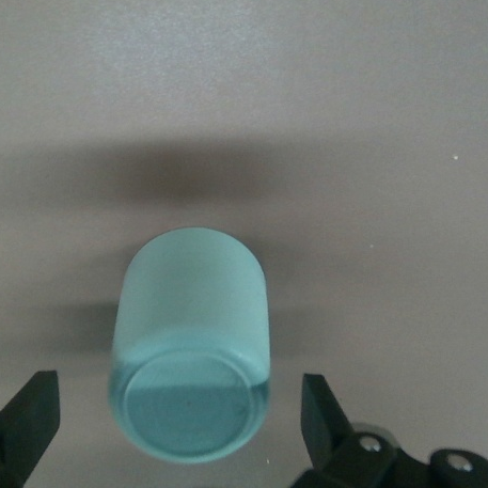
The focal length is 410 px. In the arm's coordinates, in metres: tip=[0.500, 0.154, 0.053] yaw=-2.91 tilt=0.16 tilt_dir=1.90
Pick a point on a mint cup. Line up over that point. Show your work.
Mint cup: pixel (191, 344)
Where the gripper would land: (184, 383)
Offset right in the image: about 0.004 m
Offset up in the image: about 0.031 m
Image right, in the arm's axes = (cos(yaw), sin(yaw)) = (cos(-2.91), sin(-2.91)) = (-0.973, -0.230)
Image up, in the arm's axes = (-sin(yaw), cos(yaw)) = (0.230, -0.973)
Move = offset right * image right + offset up * image up = 0.004 * (-0.973, -0.230) + 0.031 * (0.230, -0.973) = (0.003, -0.031) m
Target = tip + move = (0.500, 0.154) + (0.003, -0.031) = (0.503, 0.123) m
Length of the move = sqrt(0.003^2 + (-0.031)^2) = 0.031 m
Lined up before the move (within 0.02 m)? 0.031 >= 0.02, so no
